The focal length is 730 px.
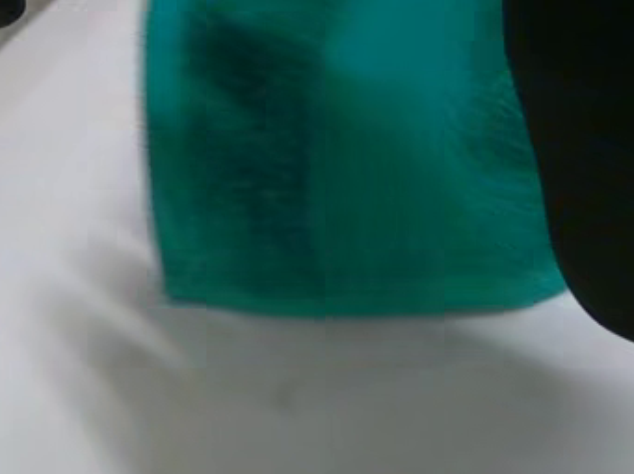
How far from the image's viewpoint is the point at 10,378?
0.239 m

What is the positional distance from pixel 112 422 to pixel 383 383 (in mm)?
80

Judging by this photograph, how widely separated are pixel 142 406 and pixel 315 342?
53 mm

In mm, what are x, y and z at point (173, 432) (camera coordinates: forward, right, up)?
(192, -38, -52)

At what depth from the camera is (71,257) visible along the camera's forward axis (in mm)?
275

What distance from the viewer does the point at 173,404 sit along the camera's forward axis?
198 mm

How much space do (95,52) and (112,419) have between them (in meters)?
0.295

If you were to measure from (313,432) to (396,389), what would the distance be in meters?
0.023

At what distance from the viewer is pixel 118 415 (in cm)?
20.4

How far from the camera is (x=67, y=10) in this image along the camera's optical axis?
0.557m

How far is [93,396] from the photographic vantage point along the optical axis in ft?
0.703

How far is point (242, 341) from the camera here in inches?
8.09

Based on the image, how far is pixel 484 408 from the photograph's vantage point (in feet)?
0.559

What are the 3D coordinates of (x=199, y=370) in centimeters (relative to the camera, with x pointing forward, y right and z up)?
(20.3, -3.3, -3.8)

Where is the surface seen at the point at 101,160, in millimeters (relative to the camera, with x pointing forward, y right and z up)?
(321, -98, 35)

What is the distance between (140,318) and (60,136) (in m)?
0.174

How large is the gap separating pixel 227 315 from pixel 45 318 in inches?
3.18

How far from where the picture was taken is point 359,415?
174 millimetres
